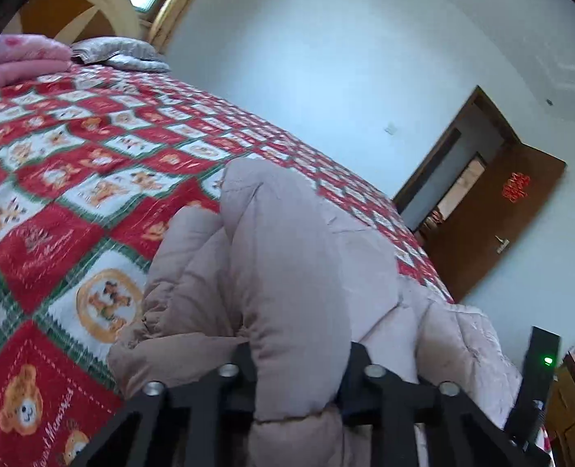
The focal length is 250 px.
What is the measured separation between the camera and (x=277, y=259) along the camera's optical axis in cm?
9.6

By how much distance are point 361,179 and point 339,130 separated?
0.988m

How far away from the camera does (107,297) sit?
129 mm

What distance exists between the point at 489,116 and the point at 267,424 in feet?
10.278

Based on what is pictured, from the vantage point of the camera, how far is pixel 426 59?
5.267 ft

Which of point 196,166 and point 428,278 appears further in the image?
point 428,278

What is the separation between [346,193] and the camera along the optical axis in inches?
29.82

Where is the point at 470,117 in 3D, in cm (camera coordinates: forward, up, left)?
(222.0, 149.0, -218.4)

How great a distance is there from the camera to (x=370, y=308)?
0.166 metres

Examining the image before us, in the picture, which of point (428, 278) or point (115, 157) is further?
point (428, 278)

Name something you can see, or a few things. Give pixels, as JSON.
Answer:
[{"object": "bedspread", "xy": [52, 205]}]

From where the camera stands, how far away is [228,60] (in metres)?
1.726

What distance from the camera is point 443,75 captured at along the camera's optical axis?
5.409ft

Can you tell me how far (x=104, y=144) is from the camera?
0.940 feet

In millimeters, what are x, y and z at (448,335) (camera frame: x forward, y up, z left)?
(223, -111, -181)

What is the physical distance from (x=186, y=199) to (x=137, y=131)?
24.3 centimetres

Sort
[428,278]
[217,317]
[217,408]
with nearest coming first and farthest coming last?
[217,408], [217,317], [428,278]
